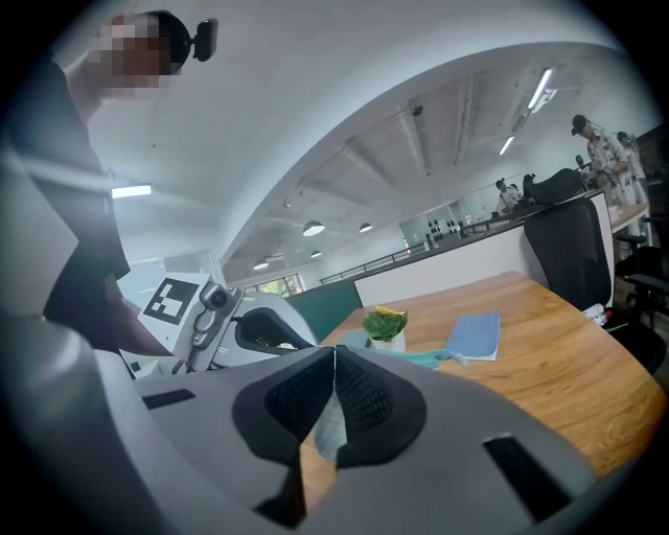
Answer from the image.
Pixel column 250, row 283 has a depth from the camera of 4.8 meters.
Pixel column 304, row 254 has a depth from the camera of 5.4 meters.
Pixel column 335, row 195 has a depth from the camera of 4.3 meters.
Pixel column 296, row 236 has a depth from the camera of 5.3 meters.
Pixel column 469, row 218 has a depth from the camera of 4.1 meters.
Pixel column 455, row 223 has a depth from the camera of 4.4 meters.
